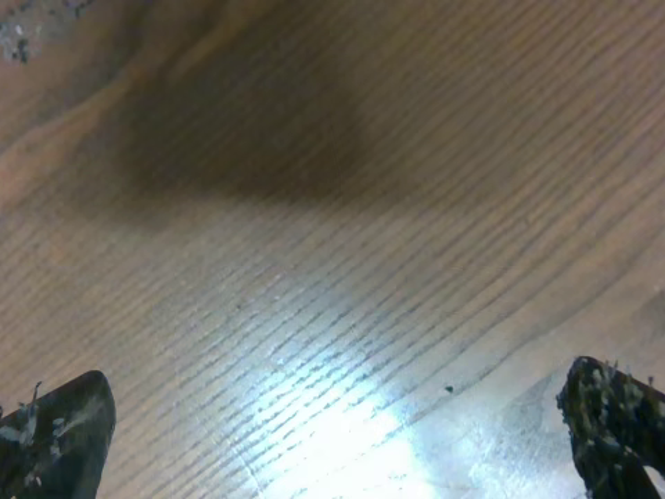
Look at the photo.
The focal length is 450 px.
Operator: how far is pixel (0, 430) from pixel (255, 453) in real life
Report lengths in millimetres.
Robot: Looks like 125 millimetres.
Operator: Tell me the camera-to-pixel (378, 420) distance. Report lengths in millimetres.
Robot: Depth: 183 millimetres.
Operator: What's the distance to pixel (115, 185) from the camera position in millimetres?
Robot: Roughly 166 millimetres from the viewpoint.
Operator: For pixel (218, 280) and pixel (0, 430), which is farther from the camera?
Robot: Pixel (218, 280), I'd say.
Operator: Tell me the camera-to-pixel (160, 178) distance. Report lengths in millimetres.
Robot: Looks like 167 millimetres.
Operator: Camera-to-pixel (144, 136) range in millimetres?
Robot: Pixel (144, 136) sits about 165 millimetres away.
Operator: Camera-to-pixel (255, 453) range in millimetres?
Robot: The camera is 181 millimetres from pixel (255, 453).
